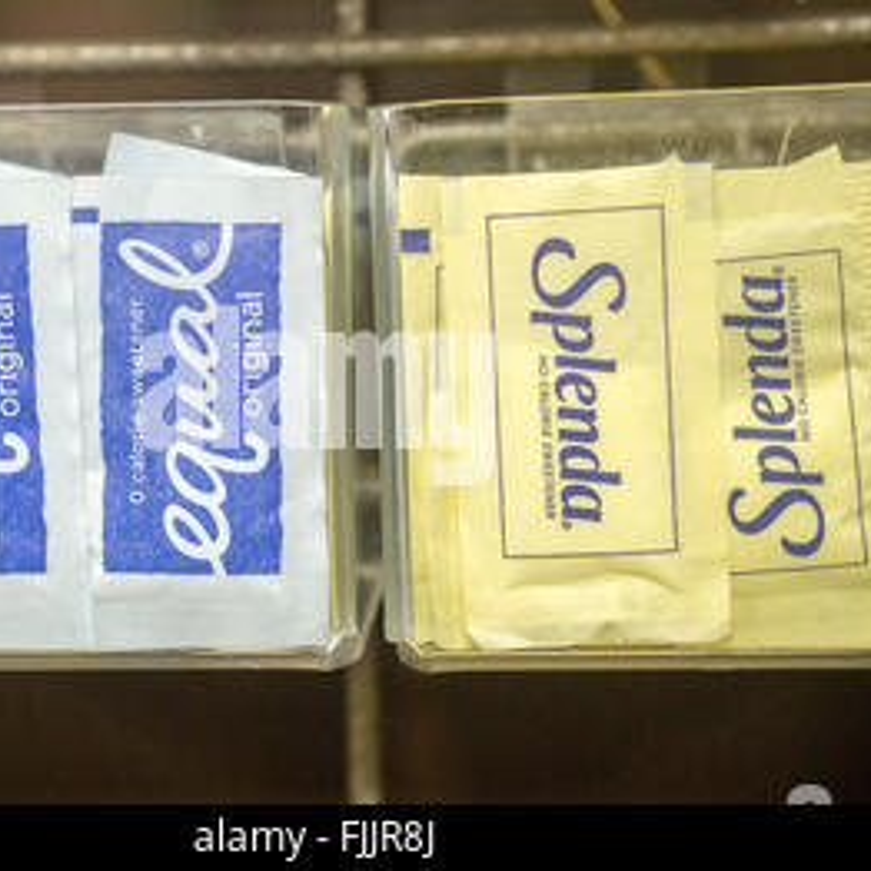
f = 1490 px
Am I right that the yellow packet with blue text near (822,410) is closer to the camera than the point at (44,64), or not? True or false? true
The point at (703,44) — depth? approximately 22.1 centimetres
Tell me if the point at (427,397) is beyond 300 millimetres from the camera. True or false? false
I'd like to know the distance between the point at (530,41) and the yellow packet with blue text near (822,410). approximately 7.2 centimetres
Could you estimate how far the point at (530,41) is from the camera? approximately 22.2 centimetres
